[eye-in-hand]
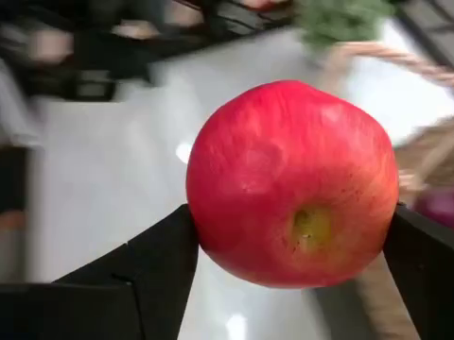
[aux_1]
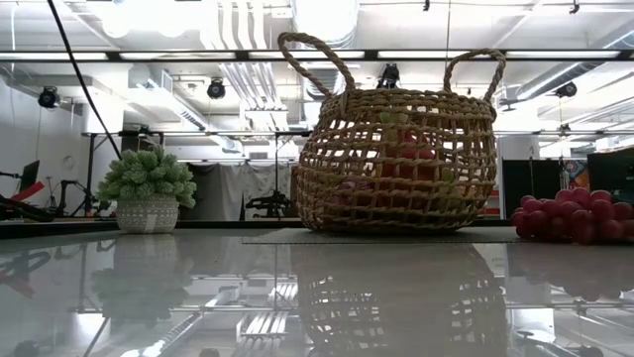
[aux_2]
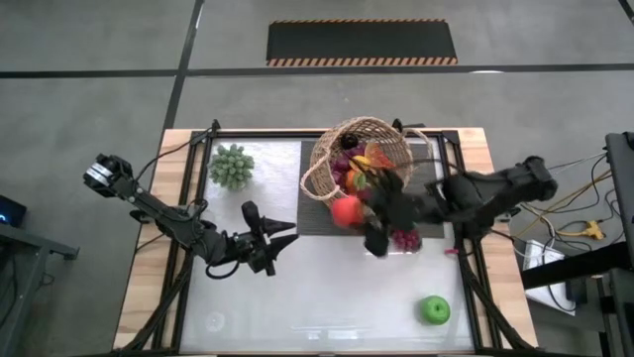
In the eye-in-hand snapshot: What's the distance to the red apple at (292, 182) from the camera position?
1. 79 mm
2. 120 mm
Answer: 1. 79 mm
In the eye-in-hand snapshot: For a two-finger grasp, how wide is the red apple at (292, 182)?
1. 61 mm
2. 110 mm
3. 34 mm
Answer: 1. 61 mm
